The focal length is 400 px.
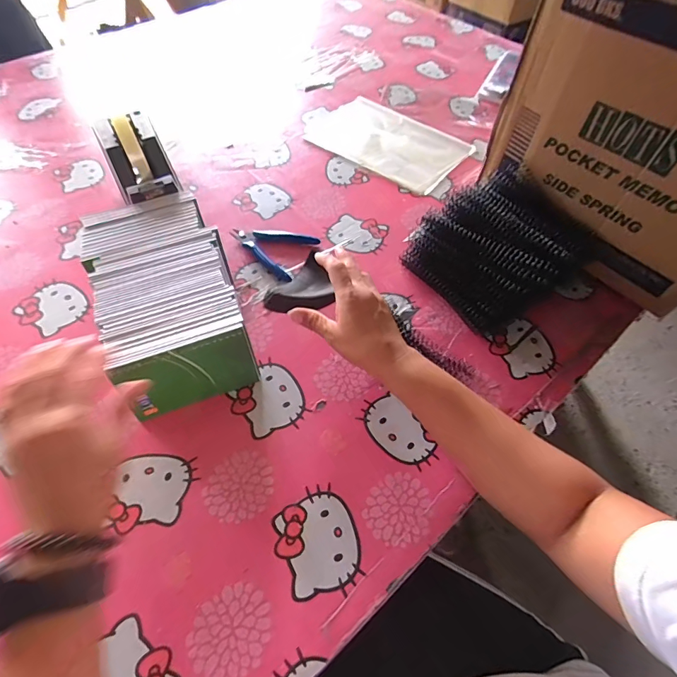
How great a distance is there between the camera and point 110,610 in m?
0.332

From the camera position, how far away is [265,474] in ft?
1.300

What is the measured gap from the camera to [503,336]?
1.609ft

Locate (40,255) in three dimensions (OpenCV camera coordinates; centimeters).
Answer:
(-40.5, -11.3, 54.3)

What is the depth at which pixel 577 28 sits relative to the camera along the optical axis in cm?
40.2

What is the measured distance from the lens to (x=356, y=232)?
58.4cm

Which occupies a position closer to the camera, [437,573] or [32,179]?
[437,573]

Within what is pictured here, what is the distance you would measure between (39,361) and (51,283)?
1.000 ft

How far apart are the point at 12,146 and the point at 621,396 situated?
1.770 metres

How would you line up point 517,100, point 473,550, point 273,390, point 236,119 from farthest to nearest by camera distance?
point 473,550, point 236,119, point 517,100, point 273,390

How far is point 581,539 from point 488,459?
0.288 feet

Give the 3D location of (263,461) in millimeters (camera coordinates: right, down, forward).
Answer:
(-76, 124, 403)

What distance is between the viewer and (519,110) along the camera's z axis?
0.496m

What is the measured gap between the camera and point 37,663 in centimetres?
22.3

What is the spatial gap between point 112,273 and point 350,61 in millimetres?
754

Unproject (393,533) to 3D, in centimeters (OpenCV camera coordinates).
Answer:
(5.1, 18.2, 37.2)

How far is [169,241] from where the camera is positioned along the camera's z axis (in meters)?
0.463

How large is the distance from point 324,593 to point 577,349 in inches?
15.36

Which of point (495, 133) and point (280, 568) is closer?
point (280, 568)

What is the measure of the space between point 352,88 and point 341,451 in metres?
0.742

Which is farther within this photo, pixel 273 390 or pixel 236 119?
pixel 236 119

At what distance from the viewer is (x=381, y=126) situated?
722mm

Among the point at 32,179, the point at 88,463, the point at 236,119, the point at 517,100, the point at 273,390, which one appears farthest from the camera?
the point at 236,119
